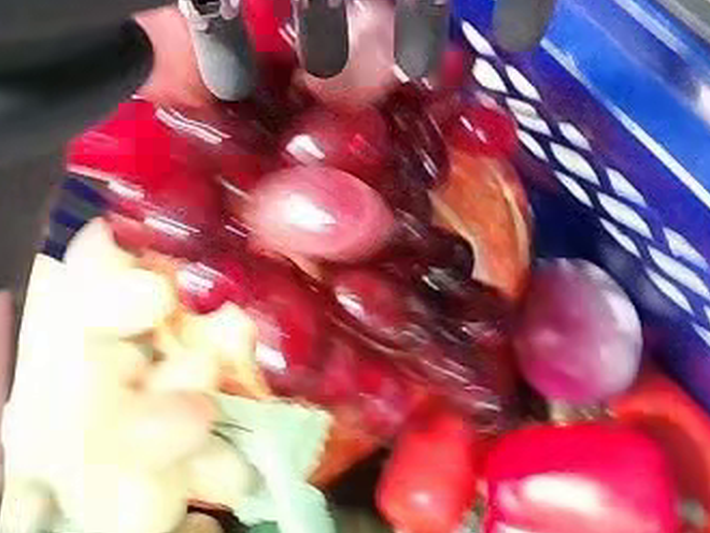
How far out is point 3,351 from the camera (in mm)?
72

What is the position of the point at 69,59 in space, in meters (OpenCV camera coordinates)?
(-0.023, -0.017, 0.055)

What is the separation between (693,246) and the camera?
0.245 meters

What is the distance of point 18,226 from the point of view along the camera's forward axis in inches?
2.47

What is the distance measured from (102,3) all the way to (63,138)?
0.012 meters

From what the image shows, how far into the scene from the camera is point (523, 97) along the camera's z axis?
10.67 inches

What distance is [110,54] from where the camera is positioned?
0.195ft

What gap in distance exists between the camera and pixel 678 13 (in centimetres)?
20.6

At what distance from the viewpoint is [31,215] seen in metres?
0.064

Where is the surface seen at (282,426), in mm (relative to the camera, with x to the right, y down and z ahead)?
(-21, 45, 196)

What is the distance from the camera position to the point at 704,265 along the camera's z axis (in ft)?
0.811

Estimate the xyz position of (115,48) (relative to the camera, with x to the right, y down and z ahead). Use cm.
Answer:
(-2.1, -2.0, 5.9)

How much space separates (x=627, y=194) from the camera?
26.0 cm
